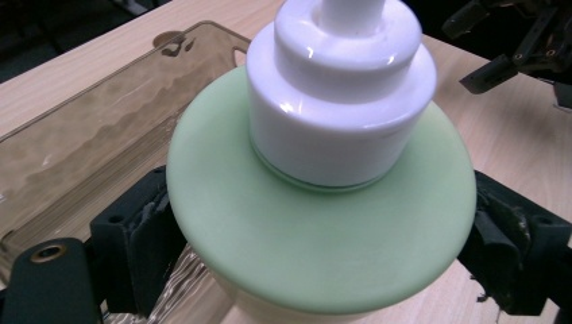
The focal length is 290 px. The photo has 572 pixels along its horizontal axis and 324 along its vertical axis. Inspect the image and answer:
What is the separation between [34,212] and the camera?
0.817ft

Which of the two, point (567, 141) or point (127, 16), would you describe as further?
point (127, 16)

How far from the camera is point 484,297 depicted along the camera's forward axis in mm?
225

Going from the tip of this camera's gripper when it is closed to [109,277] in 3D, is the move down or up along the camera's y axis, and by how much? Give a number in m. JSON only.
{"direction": "down", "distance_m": 0.018}

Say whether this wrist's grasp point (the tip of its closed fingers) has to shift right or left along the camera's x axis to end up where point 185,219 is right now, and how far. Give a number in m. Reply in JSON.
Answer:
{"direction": "left", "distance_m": 0.031}

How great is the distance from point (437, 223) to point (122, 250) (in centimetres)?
6.8

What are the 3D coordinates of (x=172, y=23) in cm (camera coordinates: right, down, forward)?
(-16.7, -20.2, 42.5)

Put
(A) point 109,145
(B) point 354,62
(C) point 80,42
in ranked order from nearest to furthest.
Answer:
1. (B) point 354,62
2. (A) point 109,145
3. (C) point 80,42

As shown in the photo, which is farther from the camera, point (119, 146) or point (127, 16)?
point (127, 16)

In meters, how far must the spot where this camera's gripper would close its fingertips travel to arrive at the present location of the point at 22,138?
0.225

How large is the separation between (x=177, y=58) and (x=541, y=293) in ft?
1.006

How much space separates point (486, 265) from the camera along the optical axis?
7.0 cm

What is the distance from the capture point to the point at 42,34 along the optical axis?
4.422 ft

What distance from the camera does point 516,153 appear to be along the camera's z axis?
0.311 meters

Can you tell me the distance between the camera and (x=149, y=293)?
6.9 cm

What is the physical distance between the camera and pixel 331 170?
0.058 metres

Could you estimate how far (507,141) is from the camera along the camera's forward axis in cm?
32.1

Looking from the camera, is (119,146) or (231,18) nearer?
(119,146)

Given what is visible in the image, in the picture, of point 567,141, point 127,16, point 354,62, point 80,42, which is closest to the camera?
point 354,62

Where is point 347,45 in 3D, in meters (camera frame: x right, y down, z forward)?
(0.010, -0.019, 0.047)

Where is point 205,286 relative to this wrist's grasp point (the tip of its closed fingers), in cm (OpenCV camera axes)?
(-7.1, 8.8, 11.1)

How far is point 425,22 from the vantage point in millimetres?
470

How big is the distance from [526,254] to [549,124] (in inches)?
14.94

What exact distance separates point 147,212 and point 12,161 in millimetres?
223

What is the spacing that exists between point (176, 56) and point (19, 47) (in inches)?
59.87

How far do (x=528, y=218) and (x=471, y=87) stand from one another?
0.850 feet

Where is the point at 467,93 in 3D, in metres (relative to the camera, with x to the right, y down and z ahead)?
(0.227, -0.086, 0.364)
